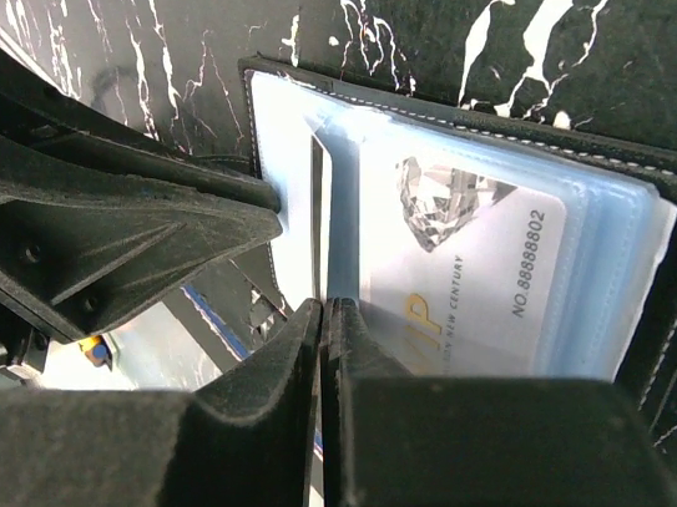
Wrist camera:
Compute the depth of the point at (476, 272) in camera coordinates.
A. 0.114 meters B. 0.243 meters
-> A.
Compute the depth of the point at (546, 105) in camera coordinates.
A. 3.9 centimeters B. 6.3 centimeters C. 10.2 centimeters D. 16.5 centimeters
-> C.
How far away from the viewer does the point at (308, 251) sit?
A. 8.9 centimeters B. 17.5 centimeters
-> B.
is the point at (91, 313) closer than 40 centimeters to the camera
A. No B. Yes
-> B.
